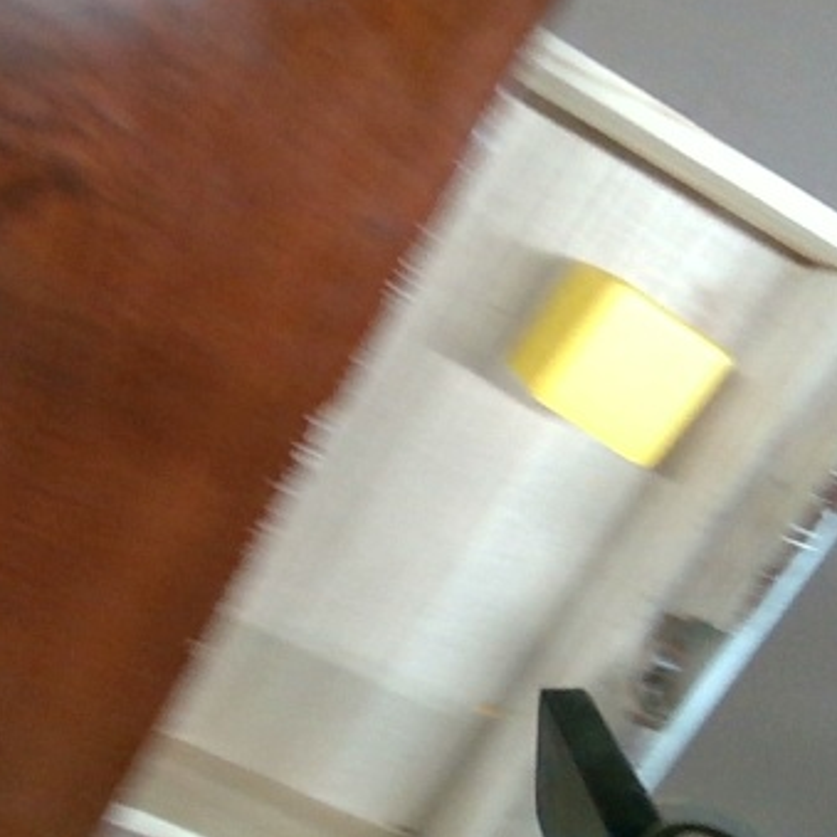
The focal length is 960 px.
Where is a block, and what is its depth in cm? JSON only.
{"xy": [623, 364], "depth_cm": 32.1}
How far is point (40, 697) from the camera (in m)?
0.310
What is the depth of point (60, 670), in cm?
30.8
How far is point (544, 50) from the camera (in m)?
0.299
